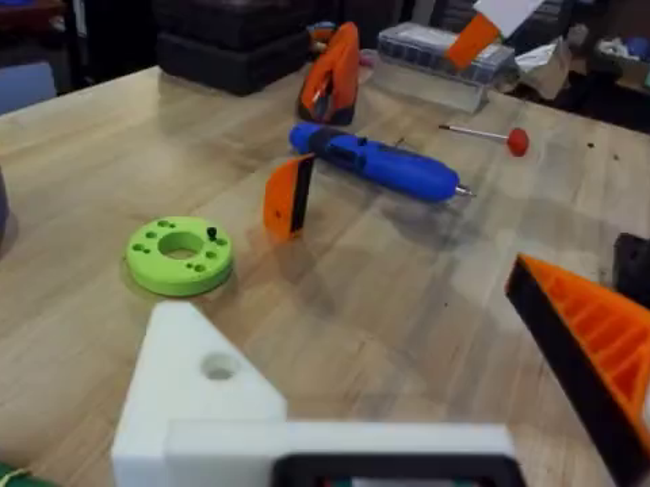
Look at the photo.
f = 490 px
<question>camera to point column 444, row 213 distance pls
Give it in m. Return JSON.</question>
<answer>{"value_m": 0.559}</answer>
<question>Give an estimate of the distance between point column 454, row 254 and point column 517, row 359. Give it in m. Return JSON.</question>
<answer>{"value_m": 0.129}</answer>
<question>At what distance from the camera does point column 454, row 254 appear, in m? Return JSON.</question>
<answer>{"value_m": 0.497}</answer>
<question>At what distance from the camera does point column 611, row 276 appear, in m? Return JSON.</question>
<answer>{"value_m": 0.508}</answer>
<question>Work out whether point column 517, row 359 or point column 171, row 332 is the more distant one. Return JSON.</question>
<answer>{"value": "point column 517, row 359"}</answer>
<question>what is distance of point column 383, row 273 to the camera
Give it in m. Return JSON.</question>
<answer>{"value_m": 0.455}</answer>
